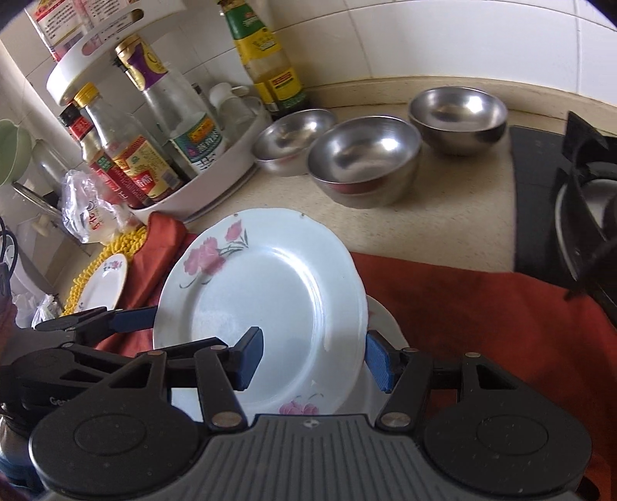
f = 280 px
Operator: For the log: distance between the spot at pixel (455, 322) and the small flowered plate at (104, 285)?
Robot: Around 49.3 cm, point to point.
Operator: How much farther away does the spot at pixel (340, 39) sit than the spot at pixel (491, 280)?
Robot: Approximately 14.6 cm.
Operator: Quick one: depth of the spot at pixel (489, 263)?
Robot: Maybe 20.5 cm.
